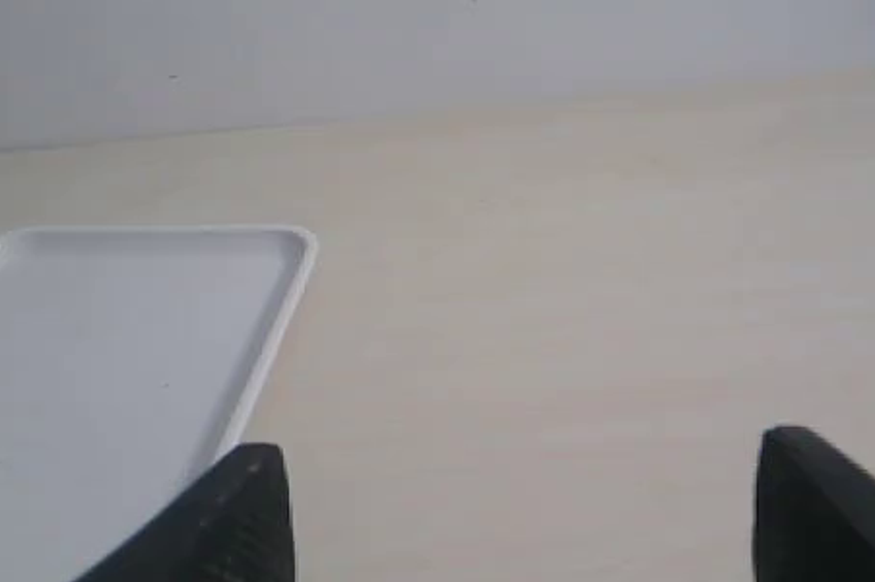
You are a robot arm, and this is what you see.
Compared with the fingertips, the white tray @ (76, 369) sits off to the side by 19.7 cm left.
Measured along the approach axis, the fingertips are short of the white tray by 29.7 cm.
